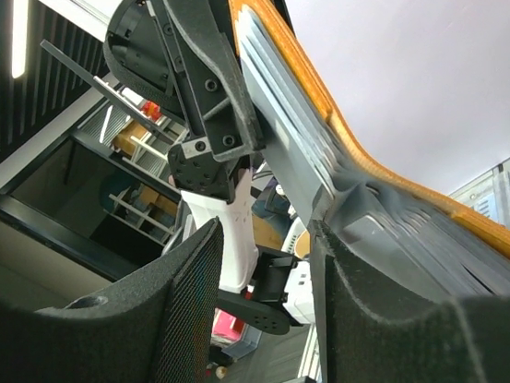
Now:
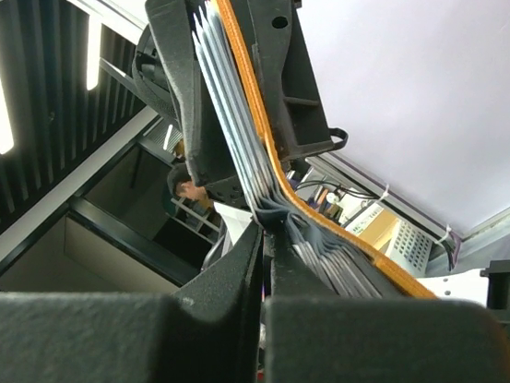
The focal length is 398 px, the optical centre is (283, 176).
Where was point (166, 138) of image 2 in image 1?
[102, 132]
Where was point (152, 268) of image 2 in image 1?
[90, 267]
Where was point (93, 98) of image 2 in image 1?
[20, 86]
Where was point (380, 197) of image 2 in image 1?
hidden
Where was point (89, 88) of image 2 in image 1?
[15, 75]
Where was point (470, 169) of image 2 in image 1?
[418, 157]
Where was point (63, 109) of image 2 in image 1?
out of view
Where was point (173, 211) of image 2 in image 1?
[112, 208]
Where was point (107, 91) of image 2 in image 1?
[35, 80]
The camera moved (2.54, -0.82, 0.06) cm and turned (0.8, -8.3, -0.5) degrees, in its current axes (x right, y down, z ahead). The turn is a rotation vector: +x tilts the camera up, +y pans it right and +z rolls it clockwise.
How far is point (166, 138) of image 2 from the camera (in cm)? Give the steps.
Match in image 1: (102, 132)
Lens distortion: small
Corrected for the turn = (102, 132) rotated by (-0.8, 8.3, 0.5) degrees = (168, 139)
Parallax in x = 168 - 166 = 2 px, too small to triangulate
Estimated depth ≈ 455.8 cm
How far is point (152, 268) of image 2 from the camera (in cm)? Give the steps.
Match in image 1: (90, 267)
Lens distortion: small
Corrected for the turn = (90, 267) rotated by (-0.8, 8.3, 0.5) degrees = (156, 266)
Parallax in x = 156 - 152 = 4 px, too small to triangulate
Estimated depth ≈ 403.3 cm
